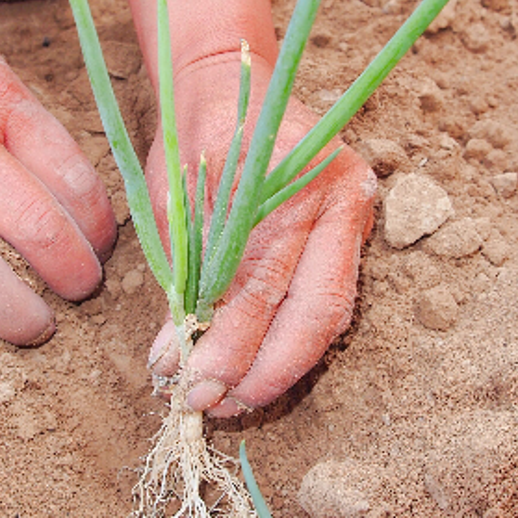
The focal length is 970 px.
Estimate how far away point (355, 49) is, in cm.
48.8
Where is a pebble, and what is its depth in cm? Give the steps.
Pixel: (414, 210)
Edges: (388, 244), (437, 184)
Size in pixels = √((437 − 388)² + (244 − 184)²) = 77 px
Real size ≈ 3.2 cm
Distance = focal length × real size ÷ size in pixels = 970 × 3.2 ÷ 77 = 40.3 cm
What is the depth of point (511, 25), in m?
0.513
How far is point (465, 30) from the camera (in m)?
0.505
